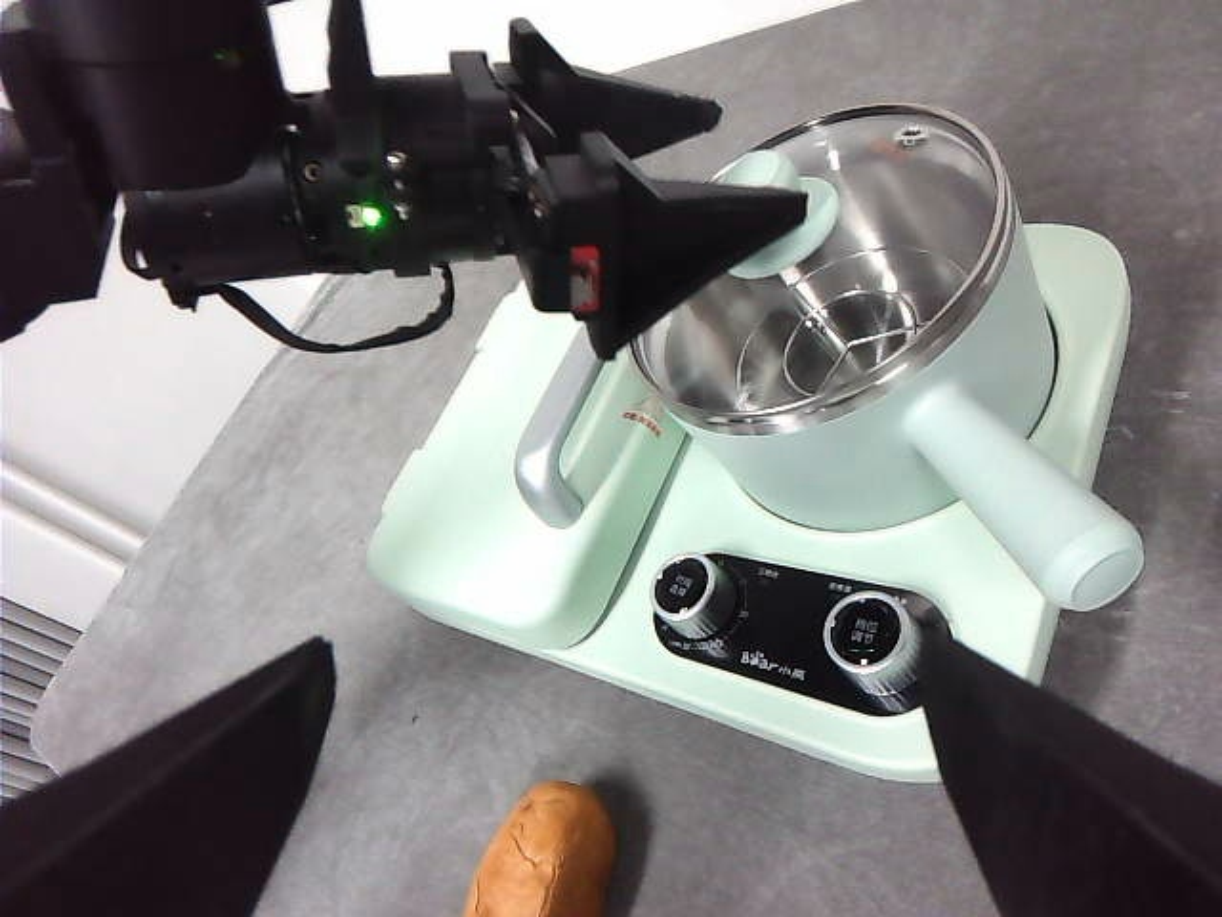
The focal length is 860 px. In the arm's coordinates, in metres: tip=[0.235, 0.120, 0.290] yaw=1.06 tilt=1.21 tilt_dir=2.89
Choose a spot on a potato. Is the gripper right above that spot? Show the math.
Potato: pixel (545, 868)
Spot straight below the gripper: below the image
Gap right in the image ≈ -0.185 m
Gap up in the image ≈ 0.064 m
Image right, in the arm's axes = (cos(yaw), sin(yaw)) = (cos(1.06), sin(1.06)) = (0.489, 0.872)
Image up, in the arm's axes = (-sin(yaw), cos(yaw)) = (-0.872, 0.489)
Move = gap right × image right + gap up × image up = -0.185 × (0.489, 0.872) + 0.064 × (-0.872, 0.489) = (-0.146, -0.130) m
Target = tip + move = (0.235, 0.120) + (-0.146, -0.130) = (0.089, -0.010) m
Distance to move = √((-0.146)² + (-0.130)²) = 0.195 m
Lined up (within 0.02 m)? 0.195 ≥ 0.02, so no
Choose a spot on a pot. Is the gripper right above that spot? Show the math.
Pot: pixel (892, 425)
Spot straight below the gripper: below the image
Gap right in the image ≈ 0.021 m
Gap up in the image ≈ 0.154 m
Image right, in the arm's axes = (cos(yaw), sin(yaw)) = (cos(1.06), sin(1.06)) = (0.489, 0.872)
Image up, in the arm's axes = (-sin(yaw), cos(yaw)) = (-0.872, 0.489)
Move = gap right × image right + gap up × image up = 0.021 × (0.489, 0.872) + 0.154 × (-0.872, 0.489) = (-0.124, 0.094) m
Target = tip + move = (0.235, 0.120) + (-0.124, 0.094) = (0.111, 0.214) m
Distance to move = √((-0.124)² + 0.094²) = 0.156 m
Lined up (within 0.02 m)? 0.156 ≥ 0.02, so no
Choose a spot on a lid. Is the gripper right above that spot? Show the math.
Lid: pixel (778, 352)
Spot straight below the gripper: below the image
Gap right in the image ≈ -0.017 m
Gap up in the image ≈ 0.222 m
Image right, in the arm's axes = (cos(yaw), sin(yaw)) = (cos(1.06), sin(1.06)) = (0.489, 0.872)
Image up, in the arm's axes = (-sin(yaw), cos(yaw)) = (-0.872, 0.489)
Move = gap right × image right + gap up × image up = -0.017 × (0.489, 0.872) + 0.222 × (-0.872, 0.489) = (-0.202, 0.094) m
Target = tip + move = (0.235, 0.120) + (-0.202, 0.094) = (0.033, 0.214) m
Distance to move = √((-0.202)² + 0.094²) = 0.223 m
Lined up (within 0.02 m)? 0.223 ≥ 0.02, so no
